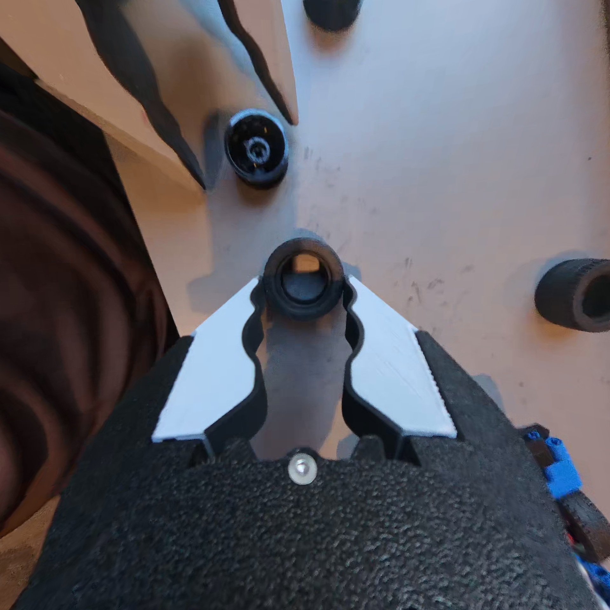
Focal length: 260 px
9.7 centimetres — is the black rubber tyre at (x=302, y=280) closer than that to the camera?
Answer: no
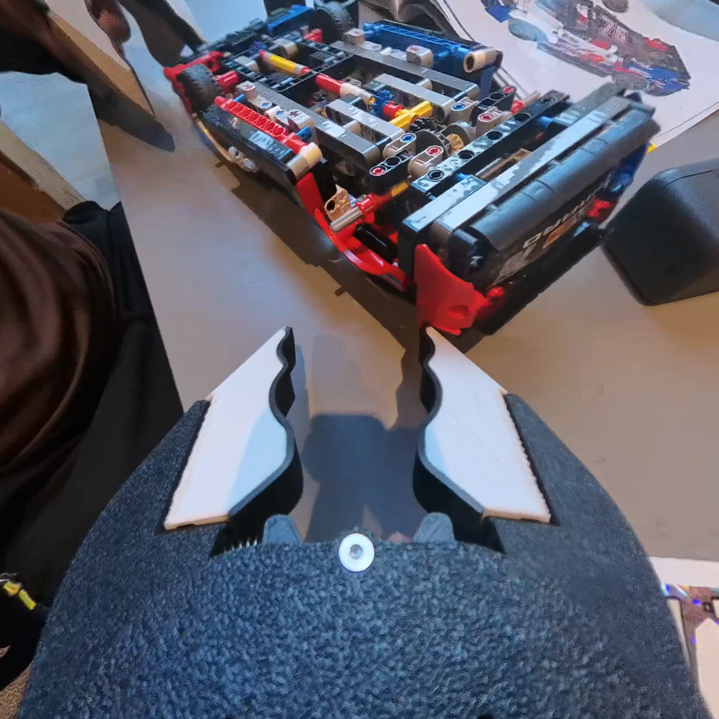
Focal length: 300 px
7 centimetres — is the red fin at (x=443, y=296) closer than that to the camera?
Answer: no
